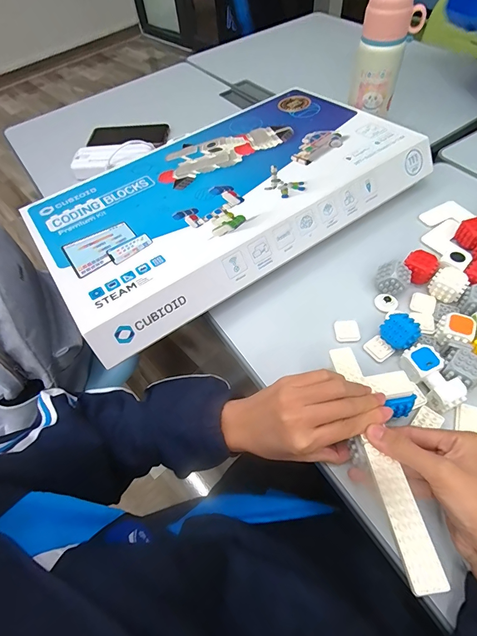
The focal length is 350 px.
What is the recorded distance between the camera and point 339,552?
408 millimetres

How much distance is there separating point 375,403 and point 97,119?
2.997 ft

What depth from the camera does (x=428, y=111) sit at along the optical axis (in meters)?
0.793

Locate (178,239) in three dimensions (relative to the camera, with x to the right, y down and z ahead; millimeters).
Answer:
(-77, -100, 449)

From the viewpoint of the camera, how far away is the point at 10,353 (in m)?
0.499

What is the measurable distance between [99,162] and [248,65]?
0.731 meters

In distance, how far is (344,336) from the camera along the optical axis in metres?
0.424

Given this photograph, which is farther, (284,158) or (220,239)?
(284,158)

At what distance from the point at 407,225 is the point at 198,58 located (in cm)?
82.9

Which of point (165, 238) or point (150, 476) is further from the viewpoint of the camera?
point (150, 476)

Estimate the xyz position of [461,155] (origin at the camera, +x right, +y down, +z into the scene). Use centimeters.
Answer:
(39.3, -28.6, 61.6)

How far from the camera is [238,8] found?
3.842ft

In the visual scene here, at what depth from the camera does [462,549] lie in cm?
26.3

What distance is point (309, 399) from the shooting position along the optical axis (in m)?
0.299

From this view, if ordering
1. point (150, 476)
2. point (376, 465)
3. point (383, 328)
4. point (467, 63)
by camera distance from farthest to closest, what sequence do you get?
point (150, 476) > point (467, 63) > point (383, 328) > point (376, 465)

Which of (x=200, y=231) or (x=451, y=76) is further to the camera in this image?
(x=451, y=76)

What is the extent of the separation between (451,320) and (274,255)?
0.717 feet

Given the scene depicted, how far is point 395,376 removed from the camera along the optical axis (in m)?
0.342

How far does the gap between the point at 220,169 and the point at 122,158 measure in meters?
0.207

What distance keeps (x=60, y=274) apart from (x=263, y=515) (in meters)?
0.395

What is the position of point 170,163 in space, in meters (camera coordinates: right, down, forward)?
(-0.110, -0.249, 0.565)

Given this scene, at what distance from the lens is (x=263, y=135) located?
585 mm

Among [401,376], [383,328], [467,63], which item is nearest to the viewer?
[401,376]
